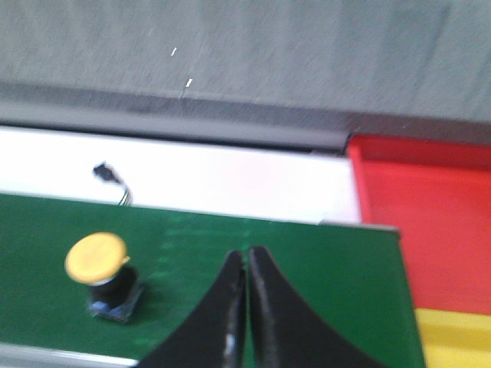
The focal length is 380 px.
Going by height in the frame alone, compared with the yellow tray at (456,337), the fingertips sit higher.
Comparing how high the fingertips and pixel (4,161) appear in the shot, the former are lower.
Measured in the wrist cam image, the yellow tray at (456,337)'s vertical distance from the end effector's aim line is 197 millimeters down.
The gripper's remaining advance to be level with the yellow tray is 184 millimeters.
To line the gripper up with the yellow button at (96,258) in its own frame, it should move 105 millimeters left and 75 millimeters down.
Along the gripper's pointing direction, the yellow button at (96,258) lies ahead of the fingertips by 126 millimeters.
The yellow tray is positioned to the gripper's right.
